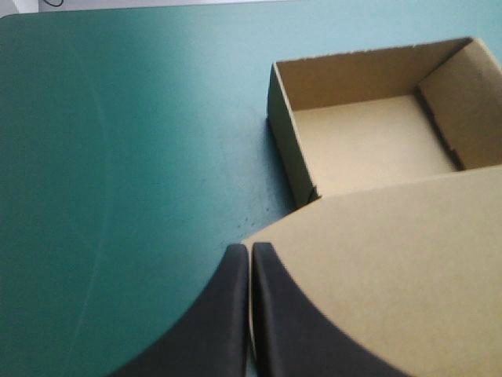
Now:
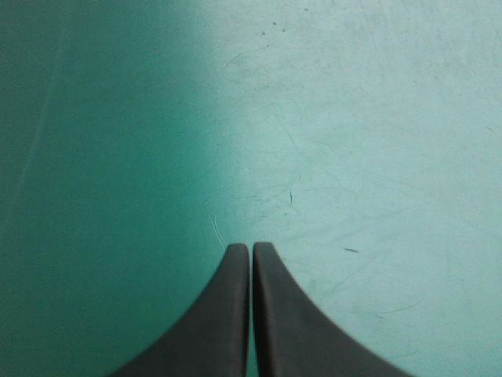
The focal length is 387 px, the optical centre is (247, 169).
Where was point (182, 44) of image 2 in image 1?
[186, 232]
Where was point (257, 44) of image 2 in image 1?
[236, 234]
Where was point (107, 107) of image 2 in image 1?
[134, 280]
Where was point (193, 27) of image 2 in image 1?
[193, 220]
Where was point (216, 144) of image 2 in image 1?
hidden
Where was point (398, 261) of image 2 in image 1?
out of view
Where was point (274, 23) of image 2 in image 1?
[247, 218]
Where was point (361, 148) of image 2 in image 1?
hidden
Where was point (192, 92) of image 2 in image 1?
[191, 269]
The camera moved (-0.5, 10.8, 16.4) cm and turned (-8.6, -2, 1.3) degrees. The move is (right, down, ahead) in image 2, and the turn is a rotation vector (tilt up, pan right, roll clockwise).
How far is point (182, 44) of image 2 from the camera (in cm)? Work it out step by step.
Match in image 1: (186, 232)
Lens distortion: small
Corrected for the turn = (186, 232) rotated by (8.6, 2, -1.3) degrees = (201, 174)
Parallax in y = 174 - 44 = 130 px
Pixels from centre = 174 - 169 = 5 px
Depth = (focal length · move down - pixels from centre · move ahead) / parallax = (387 · 10.8 - 5 · 16.4) / 130 = (4179.6 - 82) / 130 = 4097.6 / 130 = 31.5 cm
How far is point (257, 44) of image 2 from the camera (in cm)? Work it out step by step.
Match in image 1: (236, 234)
Lens distortion: small
Corrected for the turn = (236, 234) rotated by (8.6, 2, -1.3) degrees = (250, 175)
Parallax in y = 175 - 44 = 131 px
Pixels from centre = 175 - 169 = 6 px
Depth = (focal length · move down - pixels from centre · move ahead) / parallax = (387 · 10.8 - 6 · 16.4) / 131 = (4179.6 - 98.4) / 131 = 4081.2 / 131 = 31.2 cm
